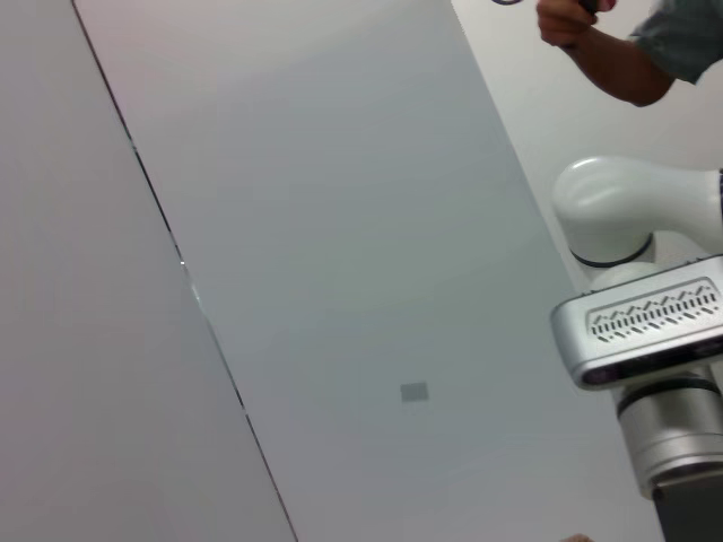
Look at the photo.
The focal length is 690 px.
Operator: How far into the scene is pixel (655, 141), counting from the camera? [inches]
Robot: 75.0 inches
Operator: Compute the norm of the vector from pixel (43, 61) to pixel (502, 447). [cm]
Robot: 65.0 centimetres
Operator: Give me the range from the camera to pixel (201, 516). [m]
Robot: 0.702 metres
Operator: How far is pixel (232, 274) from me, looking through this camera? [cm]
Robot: 79.5 centimetres
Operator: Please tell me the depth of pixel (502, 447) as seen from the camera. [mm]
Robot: 770 millimetres
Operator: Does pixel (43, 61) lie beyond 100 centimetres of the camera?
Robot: nope
